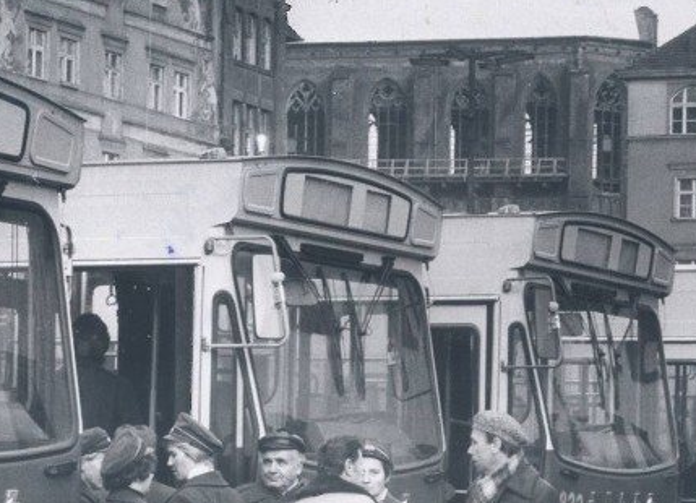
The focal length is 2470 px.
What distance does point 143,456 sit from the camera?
10201mm

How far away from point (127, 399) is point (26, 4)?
140ft

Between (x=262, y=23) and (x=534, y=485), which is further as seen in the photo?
(x=262, y=23)

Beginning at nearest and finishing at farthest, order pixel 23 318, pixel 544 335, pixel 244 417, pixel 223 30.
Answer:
pixel 23 318
pixel 244 417
pixel 544 335
pixel 223 30

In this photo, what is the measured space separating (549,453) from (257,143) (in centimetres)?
297

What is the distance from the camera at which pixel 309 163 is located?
1309 centimetres

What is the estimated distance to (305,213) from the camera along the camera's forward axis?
42.7 feet

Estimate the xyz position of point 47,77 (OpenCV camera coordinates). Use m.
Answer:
(-6.73, -3.91, 55.37)

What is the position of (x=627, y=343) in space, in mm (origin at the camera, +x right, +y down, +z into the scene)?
(1837, 604, 16284)

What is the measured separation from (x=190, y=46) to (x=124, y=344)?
50737mm

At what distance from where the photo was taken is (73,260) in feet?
42.1

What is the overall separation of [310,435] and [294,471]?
6.21 ft

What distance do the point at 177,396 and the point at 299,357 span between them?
2.40 feet

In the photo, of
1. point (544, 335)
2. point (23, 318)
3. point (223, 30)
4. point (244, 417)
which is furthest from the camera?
point (223, 30)

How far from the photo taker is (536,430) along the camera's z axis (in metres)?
15.3

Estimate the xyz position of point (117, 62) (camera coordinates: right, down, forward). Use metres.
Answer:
(-5.48, -4.50, 58.80)

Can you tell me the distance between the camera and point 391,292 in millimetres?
13784

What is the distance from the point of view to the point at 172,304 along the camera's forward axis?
12.6 m

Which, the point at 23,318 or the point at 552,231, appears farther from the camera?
the point at 552,231

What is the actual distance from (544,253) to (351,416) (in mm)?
2716

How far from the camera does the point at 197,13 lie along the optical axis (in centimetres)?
6336

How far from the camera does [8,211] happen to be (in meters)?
10.3

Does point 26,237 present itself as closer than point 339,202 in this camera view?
Yes
